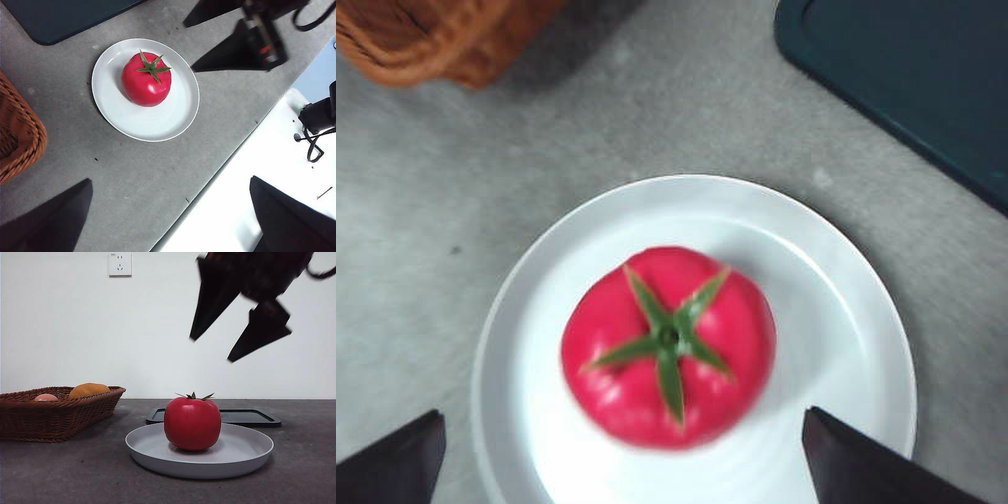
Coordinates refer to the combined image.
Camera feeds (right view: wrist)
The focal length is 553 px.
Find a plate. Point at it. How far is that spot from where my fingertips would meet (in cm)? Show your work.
Where the fingertips would meet: at (628, 427), depth ≈ 12.3 cm
Plate: at (835, 308), depth ≈ 23.3 cm
Forward = object depth - fingertip depth = 23.3 - 12.3 = 11.0 cm
Right of the fingertips ≈ 8.7 cm
Down from the fingertips ≈ -2.4 cm
Distance = sqrt(forward^2 + right^2 + down^2) = sqrt(11.0^2 + 8.7^2 + (-2.4)^2) = 14.2 cm
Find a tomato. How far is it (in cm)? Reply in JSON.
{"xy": [668, 345], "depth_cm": 19.1}
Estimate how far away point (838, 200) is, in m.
0.25
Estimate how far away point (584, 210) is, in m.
0.26
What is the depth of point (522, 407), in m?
0.26
